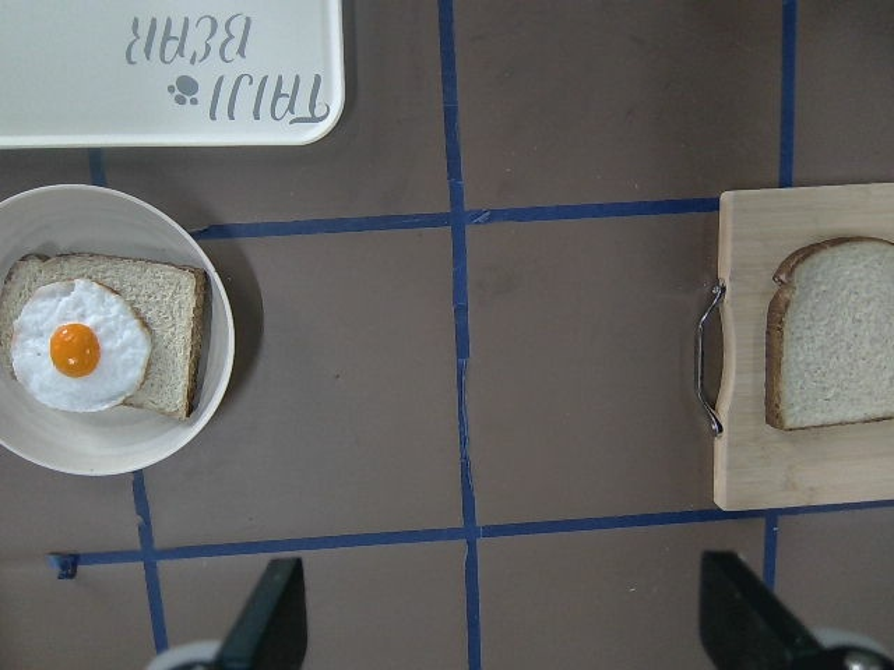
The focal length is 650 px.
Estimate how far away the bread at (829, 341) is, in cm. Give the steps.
Real size ~ 13.3 cm
Edge pixels: (829, 240), (829, 425)
Size in pixels = 425 - 240 = 185 px
Distance = focal length * real size / size in pixels = 650 * 13.3 / 185 = 46.7 cm
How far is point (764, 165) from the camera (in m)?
0.46
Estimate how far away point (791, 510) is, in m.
0.51
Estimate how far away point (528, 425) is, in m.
0.49
